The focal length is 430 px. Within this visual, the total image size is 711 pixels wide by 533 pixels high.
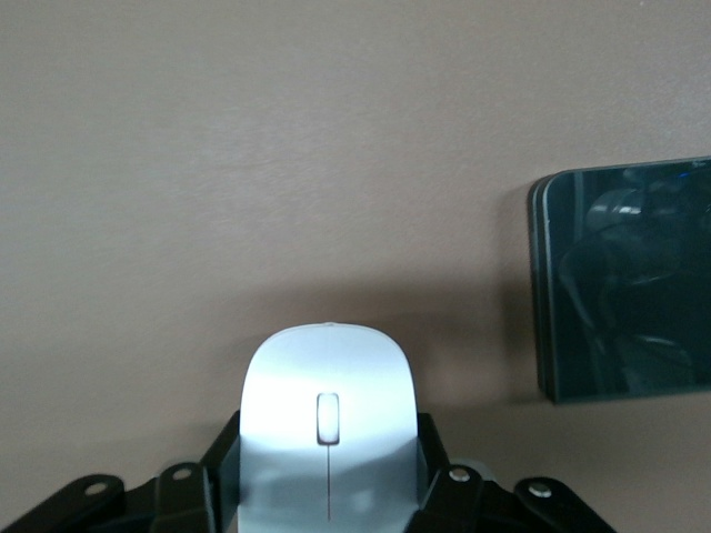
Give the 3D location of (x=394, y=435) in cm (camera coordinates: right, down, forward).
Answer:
(1.1, 5.2, 13.6)

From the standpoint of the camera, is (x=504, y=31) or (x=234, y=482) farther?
(x=504, y=31)

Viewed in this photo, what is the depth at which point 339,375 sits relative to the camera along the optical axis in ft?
0.46

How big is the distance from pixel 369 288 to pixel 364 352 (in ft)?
0.11

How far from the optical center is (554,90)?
164mm

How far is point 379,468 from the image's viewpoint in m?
0.13

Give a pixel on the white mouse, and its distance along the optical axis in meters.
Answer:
(329,416), 0.137 meters

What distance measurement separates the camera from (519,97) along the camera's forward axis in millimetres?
164

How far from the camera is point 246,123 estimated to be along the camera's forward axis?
0.16 meters

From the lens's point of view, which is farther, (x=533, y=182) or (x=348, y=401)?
(x=533, y=182)

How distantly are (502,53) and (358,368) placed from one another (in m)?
0.13

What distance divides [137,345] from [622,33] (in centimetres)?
22.3

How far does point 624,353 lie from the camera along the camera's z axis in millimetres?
161

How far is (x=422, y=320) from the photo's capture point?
6.69 inches

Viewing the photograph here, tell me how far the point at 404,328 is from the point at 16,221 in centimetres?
15.6

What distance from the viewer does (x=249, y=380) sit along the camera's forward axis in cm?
14.1

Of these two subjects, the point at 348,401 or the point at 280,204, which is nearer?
the point at 348,401

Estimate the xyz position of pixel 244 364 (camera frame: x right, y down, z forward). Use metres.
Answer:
(-0.045, 0.037, 0.170)
